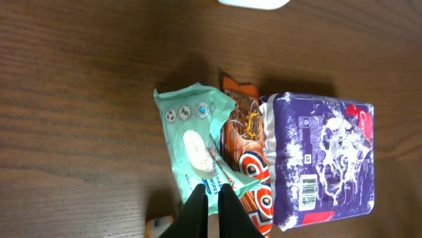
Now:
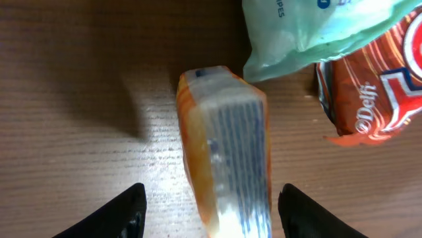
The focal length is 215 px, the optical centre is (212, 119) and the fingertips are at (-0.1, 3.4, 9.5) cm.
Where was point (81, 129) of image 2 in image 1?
out of view
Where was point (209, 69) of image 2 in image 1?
[162, 219]
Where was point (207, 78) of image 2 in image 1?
[159, 229]
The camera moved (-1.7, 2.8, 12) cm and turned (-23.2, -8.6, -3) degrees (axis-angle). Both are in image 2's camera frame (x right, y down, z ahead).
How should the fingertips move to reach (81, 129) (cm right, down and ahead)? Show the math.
Match in image 1: out of view, so can't triangulate
Depth ≈ 10.6 cm
Right of the camera = (x - centre x) · depth / focal length = (81 - 212) · 10.6 / 215 = -6.5 cm
Down from the camera = (y - centre y) · depth / focal length = (129 - 119) · 10.6 / 215 = 0.5 cm
Offset = (right, down, depth) - fingertips = (-6.5, 0.5, 10.6) - (-0.1, 3.4, 9.5) = (-6.4, -2.9, 1.1) cm
Between the fingers? no
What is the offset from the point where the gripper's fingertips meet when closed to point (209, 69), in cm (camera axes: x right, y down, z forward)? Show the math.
Match in image 1: (162, 219)
Lens distortion: small
With the camera's turn undone = (162, 219) rotated by (23.2, 8.6, 3) degrees = (196, 123)
Shift in y = 123 - 69 = 54 px
Pixels from centre = 123 - 119 = 4 px
Depth = (focal length · move down - pixels from centre · move ahead) / shift = (215 · 2.8 - 4 · 12) / 54 = (602 - 48) / 54 = 554 / 54 = 10.3 cm
Right of the camera = (x - centre x) · depth / focal length = (209 - 212) · 10.3 / 215 = -0.1 cm
Down from the camera = (y - centre y) · depth / focal length = (69 - 119) · 10.3 / 215 = -2.4 cm
Offset = (right, down, depth) - fingertips = (-0.1, -2.4, 10.3) - (-0.1, 3.4, 9.5) = (0.0, -5.8, 0.8) cm
Between the fingers? no
